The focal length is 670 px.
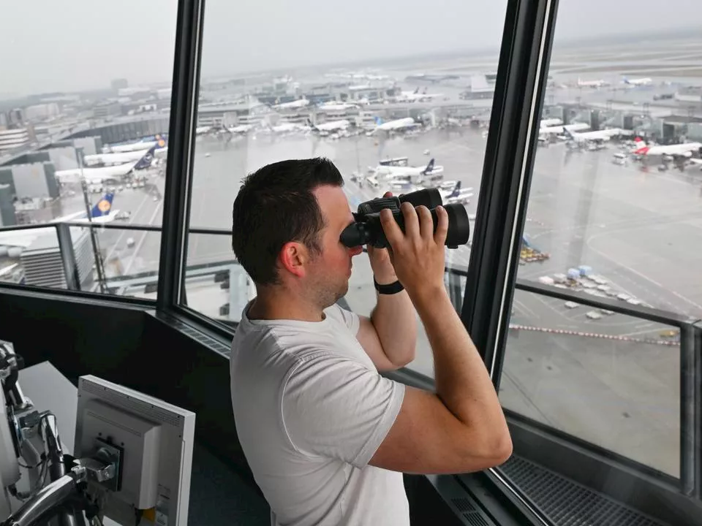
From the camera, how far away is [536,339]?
2.10m

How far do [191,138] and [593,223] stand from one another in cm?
231

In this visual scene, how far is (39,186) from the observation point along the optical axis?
4.34 metres

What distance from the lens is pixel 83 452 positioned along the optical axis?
1.34 m

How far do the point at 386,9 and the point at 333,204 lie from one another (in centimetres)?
150

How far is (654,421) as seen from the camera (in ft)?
5.79

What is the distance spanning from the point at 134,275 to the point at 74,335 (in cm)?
51

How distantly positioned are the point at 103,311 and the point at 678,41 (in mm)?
3341

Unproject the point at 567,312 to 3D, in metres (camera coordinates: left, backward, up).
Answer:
(-0.66, -2.00, -0.15)

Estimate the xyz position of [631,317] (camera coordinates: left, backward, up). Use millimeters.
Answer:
(-768, -1793, -149)

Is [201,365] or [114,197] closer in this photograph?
[201,365]

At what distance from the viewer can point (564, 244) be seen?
6.45 ft

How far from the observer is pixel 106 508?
4.24 feet

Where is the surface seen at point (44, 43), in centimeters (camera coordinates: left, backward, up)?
(183, -406, 131)

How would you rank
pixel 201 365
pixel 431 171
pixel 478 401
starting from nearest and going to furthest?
pixel 478 401 < pixel 431 171 < pixel 201 365

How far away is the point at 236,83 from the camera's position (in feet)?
10.9

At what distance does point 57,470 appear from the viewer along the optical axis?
4.95ft

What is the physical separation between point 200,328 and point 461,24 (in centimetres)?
211

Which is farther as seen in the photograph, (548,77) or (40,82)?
(40,82)

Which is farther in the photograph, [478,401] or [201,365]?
[201,365]

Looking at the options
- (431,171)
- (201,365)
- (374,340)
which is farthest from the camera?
(201,365)

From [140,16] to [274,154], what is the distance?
109 centimetres

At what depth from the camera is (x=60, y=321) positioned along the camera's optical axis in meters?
4.09
